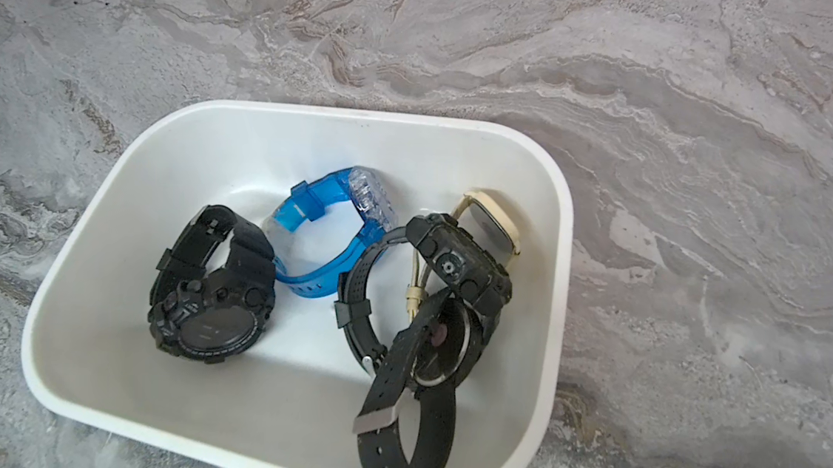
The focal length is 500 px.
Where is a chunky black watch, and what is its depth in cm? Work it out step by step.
Pixel: (207, 317)
Opposite edges: (197, 358), (233, 212)
Size in the image = √((233 − 197)² + (358 − 212)²) = 150 px
Physical size ≈ 8.0 cm
Distance = focal length × physical size / size in the image = 500 × 8.0 / 150 = 26.7 cm
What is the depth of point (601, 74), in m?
0.337
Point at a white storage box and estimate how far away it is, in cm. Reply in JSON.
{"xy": [261, 413], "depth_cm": 25.9}
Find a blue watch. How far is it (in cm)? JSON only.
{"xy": [355, 185], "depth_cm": 27.4}
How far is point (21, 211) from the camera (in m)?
0.368
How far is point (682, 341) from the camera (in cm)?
24.7
